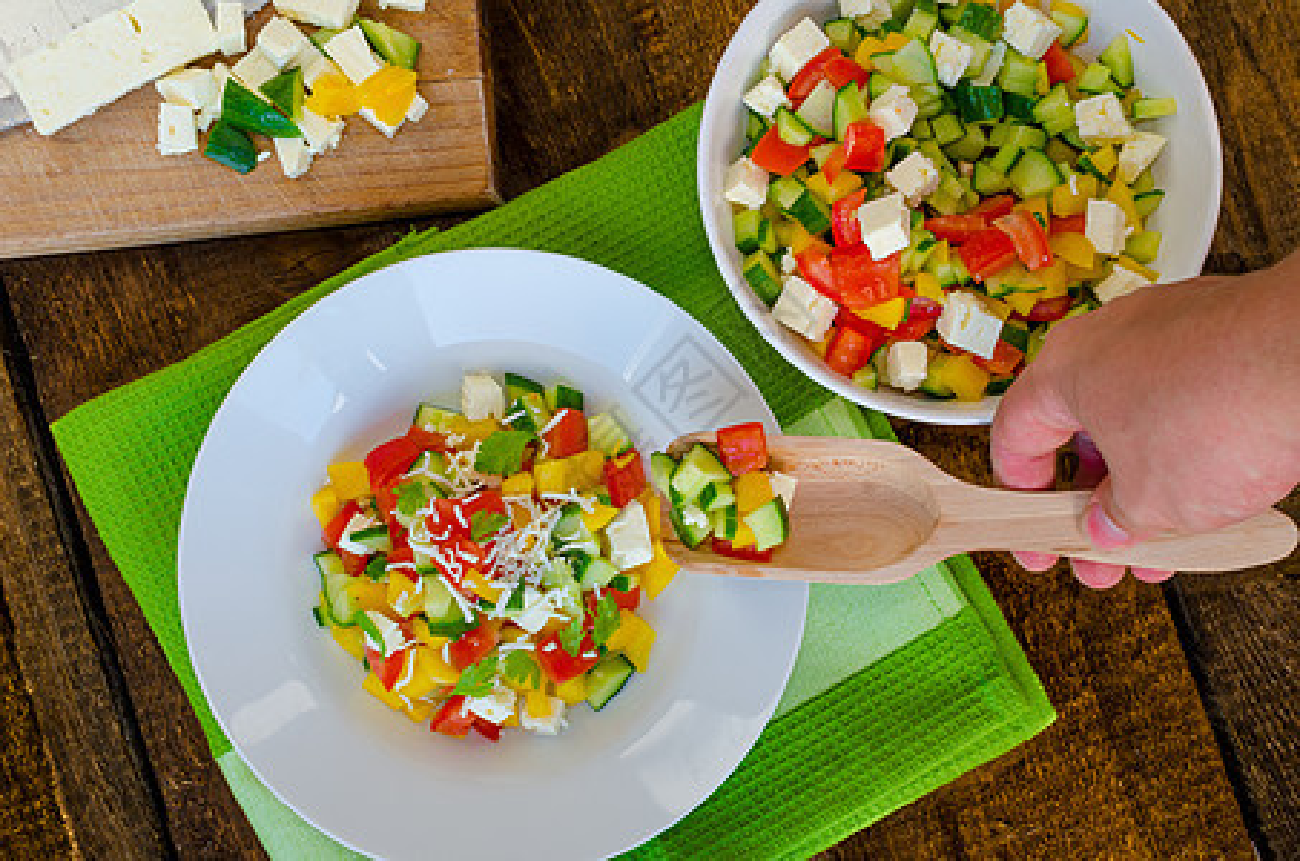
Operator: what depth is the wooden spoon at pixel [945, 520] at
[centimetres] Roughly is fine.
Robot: It's about 67 centimetres away.
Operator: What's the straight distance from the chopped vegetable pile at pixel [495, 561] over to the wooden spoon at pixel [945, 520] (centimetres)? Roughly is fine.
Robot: About 17 centimetres apart.
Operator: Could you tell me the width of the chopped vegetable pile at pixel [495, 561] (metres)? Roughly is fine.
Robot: 0.14 metres
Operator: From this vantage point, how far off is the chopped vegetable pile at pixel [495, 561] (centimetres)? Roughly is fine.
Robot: Maybe 69 centimetres.
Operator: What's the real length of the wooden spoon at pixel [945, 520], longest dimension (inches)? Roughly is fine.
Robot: around 10 inches
